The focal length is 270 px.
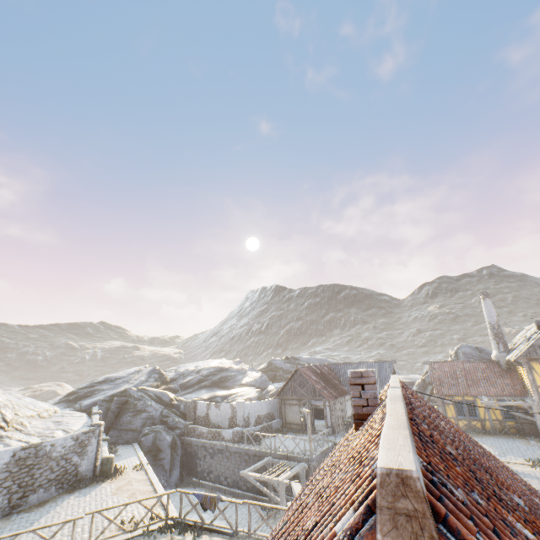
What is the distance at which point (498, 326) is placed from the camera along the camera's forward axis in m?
25.6

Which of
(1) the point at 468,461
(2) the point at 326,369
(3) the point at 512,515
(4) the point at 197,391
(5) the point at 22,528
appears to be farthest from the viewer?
(4) the point at 197,391

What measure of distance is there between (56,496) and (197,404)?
44.3 ft

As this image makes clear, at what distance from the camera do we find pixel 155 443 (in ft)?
80.9

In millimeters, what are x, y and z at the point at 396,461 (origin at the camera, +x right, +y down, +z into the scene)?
(702, 1063, 1502)

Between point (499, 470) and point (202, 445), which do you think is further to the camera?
point (202, 445)

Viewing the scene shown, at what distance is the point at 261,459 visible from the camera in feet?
69.9

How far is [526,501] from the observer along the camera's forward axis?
11.5 feet

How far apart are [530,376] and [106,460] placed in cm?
3048

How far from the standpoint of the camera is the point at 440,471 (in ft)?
6.51

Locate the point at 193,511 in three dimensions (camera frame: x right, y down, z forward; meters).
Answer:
(-5.44, 17.23, 19.25)

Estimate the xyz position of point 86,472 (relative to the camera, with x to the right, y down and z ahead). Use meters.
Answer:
(-11.44, 12.65, 16.83)

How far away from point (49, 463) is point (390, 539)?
21270 millimetres

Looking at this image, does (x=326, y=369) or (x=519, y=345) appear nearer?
(x=519, y=345)

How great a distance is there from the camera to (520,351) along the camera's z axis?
20.9 m

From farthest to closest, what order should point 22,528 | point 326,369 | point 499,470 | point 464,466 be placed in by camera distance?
point 326,369
point 22,528
point 499,470
point 464,466

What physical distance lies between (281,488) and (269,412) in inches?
429

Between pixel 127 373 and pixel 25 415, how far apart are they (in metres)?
12.7

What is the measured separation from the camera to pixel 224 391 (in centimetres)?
3494

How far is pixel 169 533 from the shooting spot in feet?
37.0

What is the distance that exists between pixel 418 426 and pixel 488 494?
74 centimetres

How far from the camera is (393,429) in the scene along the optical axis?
2.20 m

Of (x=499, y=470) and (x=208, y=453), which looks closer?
(x=499, y=470)
